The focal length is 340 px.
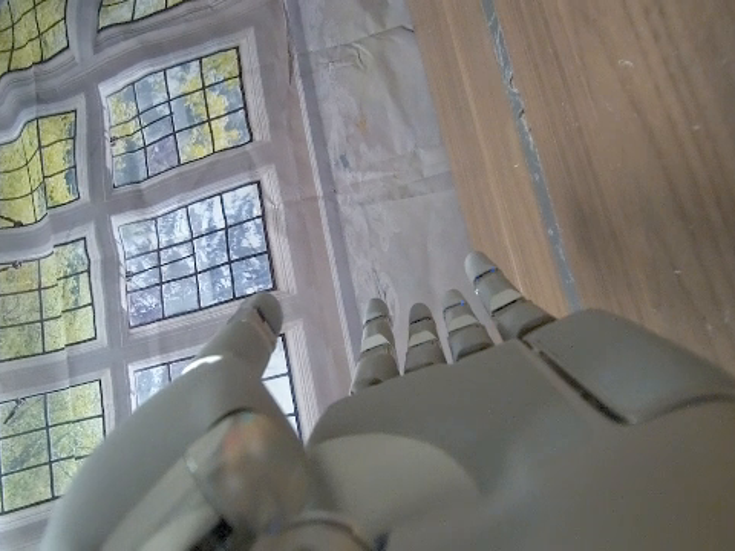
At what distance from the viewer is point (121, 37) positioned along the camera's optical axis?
63.4 cm

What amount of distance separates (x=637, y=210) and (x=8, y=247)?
91.9cm

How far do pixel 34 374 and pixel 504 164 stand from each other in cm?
80.0

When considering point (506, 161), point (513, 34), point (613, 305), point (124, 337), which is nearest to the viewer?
point (613, 305)

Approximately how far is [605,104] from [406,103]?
417 mm

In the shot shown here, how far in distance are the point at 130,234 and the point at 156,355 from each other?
7.70 inches

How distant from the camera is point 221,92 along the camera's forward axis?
579 mm

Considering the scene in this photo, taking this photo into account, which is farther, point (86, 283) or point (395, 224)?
point (86, 283)

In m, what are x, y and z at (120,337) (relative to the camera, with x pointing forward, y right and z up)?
(0.567, -0.410, -0.095)

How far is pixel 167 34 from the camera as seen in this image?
616 millimetres

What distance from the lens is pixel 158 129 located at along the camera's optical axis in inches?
23.42

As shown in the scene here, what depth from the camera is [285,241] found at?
20.96 inches

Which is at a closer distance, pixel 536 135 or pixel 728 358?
pixel 728 358

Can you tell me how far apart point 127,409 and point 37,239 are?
14.19 inches

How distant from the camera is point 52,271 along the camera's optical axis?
0.637 m

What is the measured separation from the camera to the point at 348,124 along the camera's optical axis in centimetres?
54.3

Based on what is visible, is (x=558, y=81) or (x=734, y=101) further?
(x=558, y=81)

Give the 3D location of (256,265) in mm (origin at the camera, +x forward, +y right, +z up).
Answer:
(535, -173, 14)

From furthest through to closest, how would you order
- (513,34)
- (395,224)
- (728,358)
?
(395,224), (513,34), (728,358)

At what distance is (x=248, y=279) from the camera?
53.4 centimetres

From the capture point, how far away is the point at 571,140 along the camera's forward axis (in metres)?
0.189

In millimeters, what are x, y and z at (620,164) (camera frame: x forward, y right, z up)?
(155, 115, 46)

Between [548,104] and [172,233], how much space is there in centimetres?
56.9
